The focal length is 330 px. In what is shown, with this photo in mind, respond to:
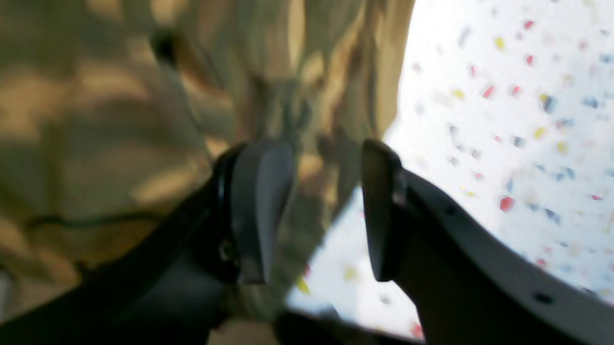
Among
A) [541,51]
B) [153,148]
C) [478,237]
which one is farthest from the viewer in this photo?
[541,51]

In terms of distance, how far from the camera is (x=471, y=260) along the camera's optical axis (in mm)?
60

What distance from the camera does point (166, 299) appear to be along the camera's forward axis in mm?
64

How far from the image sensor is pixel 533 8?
227 mm

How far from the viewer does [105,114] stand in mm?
159

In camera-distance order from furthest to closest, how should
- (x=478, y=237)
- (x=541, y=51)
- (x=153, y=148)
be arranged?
1. (x=541, y=51)
2. (x=153, y=148)
3. (x=478, y=237)

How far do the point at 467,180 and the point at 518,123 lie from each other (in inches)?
2.30

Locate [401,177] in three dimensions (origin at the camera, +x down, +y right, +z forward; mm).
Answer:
(1, 25, 86)

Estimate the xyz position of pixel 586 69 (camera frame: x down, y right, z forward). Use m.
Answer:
(-0.079, 0.215, 0.248)

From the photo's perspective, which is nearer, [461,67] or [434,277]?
[434,277]

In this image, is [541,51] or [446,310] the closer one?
[446,310]

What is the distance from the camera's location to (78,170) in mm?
158

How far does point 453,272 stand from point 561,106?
25.1cm

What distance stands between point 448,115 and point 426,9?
2.64 inches

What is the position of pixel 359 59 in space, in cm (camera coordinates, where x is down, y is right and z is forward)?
(-6.5, 3.0, 19.1)

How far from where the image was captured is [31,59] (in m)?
0.148

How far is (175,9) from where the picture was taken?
16.1cm

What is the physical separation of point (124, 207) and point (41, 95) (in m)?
0.062

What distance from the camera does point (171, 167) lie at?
0.169m

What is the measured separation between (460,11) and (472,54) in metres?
0.028

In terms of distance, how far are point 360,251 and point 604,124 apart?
0.750ft

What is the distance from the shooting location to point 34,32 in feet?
0.481
